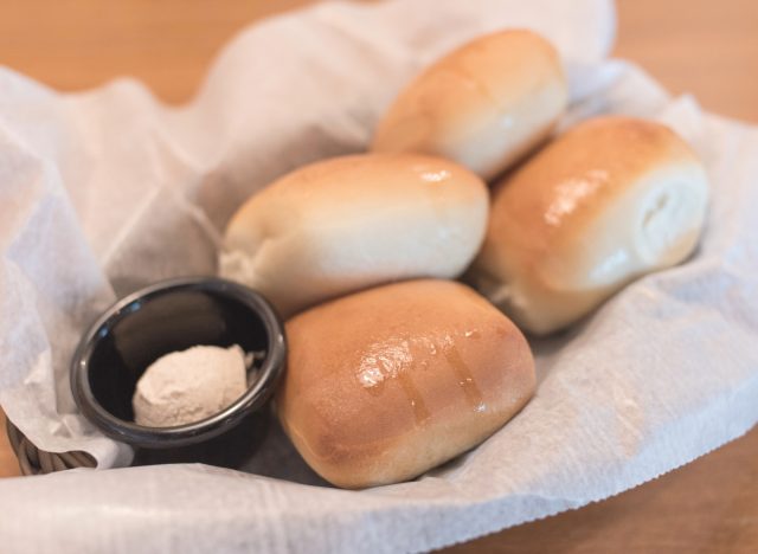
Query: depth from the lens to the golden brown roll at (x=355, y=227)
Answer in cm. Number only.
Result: 30.4
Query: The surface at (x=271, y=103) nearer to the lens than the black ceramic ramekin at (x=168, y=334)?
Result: nope
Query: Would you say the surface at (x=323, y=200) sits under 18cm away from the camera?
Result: nope
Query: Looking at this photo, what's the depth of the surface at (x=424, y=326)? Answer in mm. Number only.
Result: 286
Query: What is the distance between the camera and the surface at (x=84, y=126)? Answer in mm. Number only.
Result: 365
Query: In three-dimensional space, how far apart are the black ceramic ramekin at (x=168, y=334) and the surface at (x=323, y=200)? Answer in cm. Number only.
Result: 6.1
